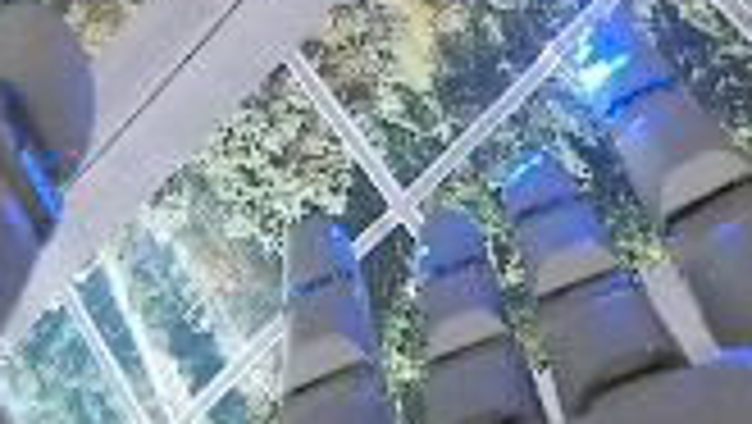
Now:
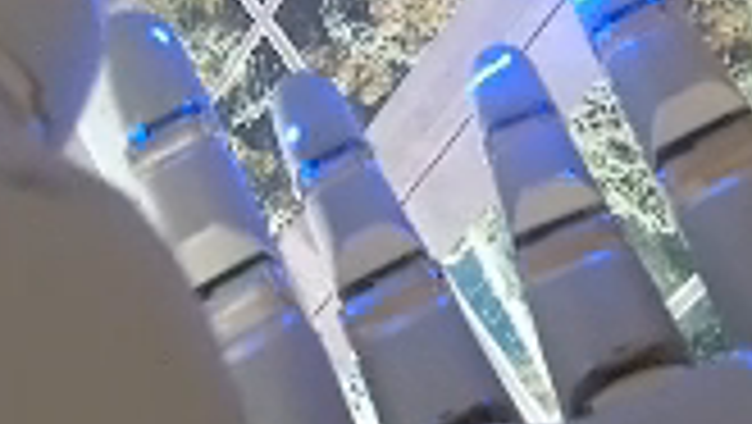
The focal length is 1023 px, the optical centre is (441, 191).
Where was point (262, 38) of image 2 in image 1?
out of view
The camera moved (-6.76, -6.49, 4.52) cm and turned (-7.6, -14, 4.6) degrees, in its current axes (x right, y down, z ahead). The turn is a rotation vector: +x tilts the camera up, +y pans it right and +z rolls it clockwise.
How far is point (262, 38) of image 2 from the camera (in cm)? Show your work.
Match in image 1: out of view, so can't triangulate
Depth: about 71.4 cm
